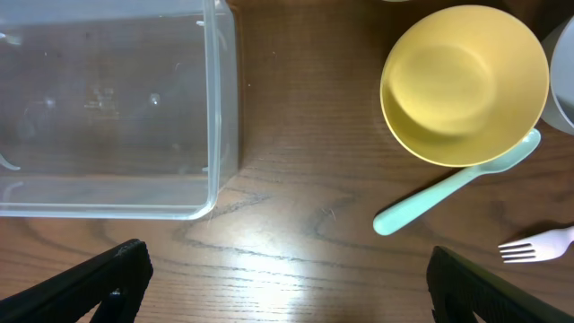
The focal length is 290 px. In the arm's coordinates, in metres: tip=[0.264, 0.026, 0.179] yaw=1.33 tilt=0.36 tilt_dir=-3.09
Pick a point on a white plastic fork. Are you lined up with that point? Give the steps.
White plastic fork: at (543, 247)
Spot straight below the gripper: (306, 179)
Error right in the picture ≈ 0.212 m
Error up in the picture ≈ -0.056 m
Picture right, in the arm's axes = (cos(yaw), sin(yaw)) = (cos(1.33), sin(1.33)) = (0.238, 0.971)
Picture up, in the arm's axes = (-sin(yaw), cos(yaw)) = (-0.971, 0.238)
Move = error right × picture right + error up × picture up = 0.212 × (0.238, 0.971) + (-0.056) × (-0.971, 0.238) = (0.105, 0.193) m
Goal = tip + move = (0.264, 0.026) + (0.105, 0.193) = (0.369, 0.219) m
Distance to move = √(0.105² + 0.193²) = 0.220 m
Lined up (within 0.02 m)? 0.220 ≥ 0.02, so no
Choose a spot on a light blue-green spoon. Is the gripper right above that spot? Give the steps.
Light blue-green spoon: at (407, 210)
Spot straight below the gripper: (306, 179)
Error right in the picture ≈ 0.095 m
Error up in the picture ≈ -0.027 m
Picture right, in the arm's axes = (cos(yaw), sin(yaw)) = (cos(1.33), sin(1.33)) = (0.238, 0.971)
Picture up, in the arm's axes = (-sin(yaw), cos(yaw)) = (-0.971, 0.238)
Move = error right × picture right + error up × picture up = 0.095 × (0.238, 0.971) + (-0.027) × (-0.971, 0.238) = (0.049, 0.086) m
Goal = tip + move = (0.264, 0.026) + (0.049, 0.086) = (0.313, 0.112) m
Distance to move = √(0.049² + 0.086²) = 0.099 m
Lined up (within 0.02 m)? 0.099 ≥ 0.02, so no
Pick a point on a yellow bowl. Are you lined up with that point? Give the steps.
Yellow bowl: at (465, 77)
Spot straight below the gripper: (306, 179)
Error right in the picture ≈ 0.139 m
Error up in the picture ≈ 0.095 m
Picture right, in the arm's axes = (cos(yaw), sin(yaw)) = (cos(1.33), sin(1.33)) = (0.238, 0.971)
Picture up, in the arm's axes = (-sin(yaw), cos(yaw)) = (-0.971, 0.238)
Move = error right × picture right + error up × picture up = 0.139 × (0.238, 0.971) + 0.095 × (-0.971, 0.238) = (-0.059, 0.158) m
Goal = tip + move = (0.264, 0.026) + (-0.059, 0.158) = (0.205, 0.184) m
Distance to move = √((-0.059)² + 0.158²) = 0.169 m
Lined up (within 0.02 m)? 0.169 ≥ 0.02, so no
